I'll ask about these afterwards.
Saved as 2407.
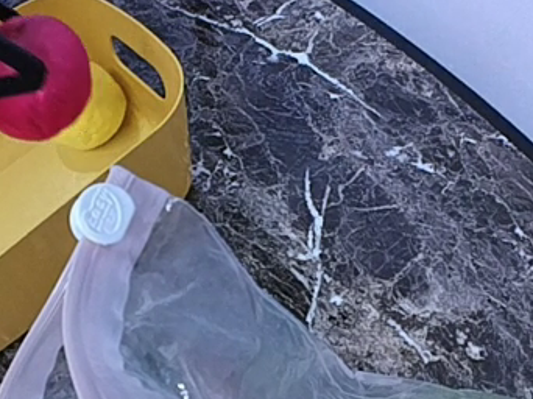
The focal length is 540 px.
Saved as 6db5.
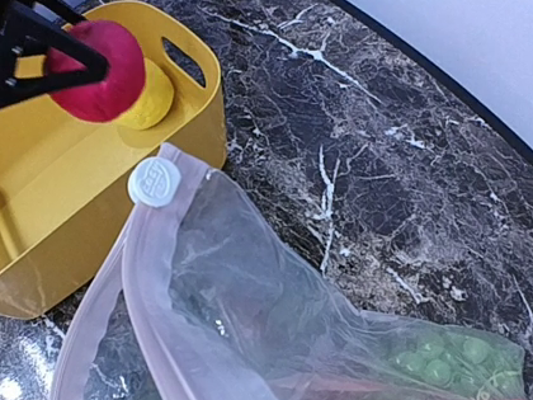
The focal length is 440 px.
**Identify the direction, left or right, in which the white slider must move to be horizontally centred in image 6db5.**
Right.

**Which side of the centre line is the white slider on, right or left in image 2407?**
Left.

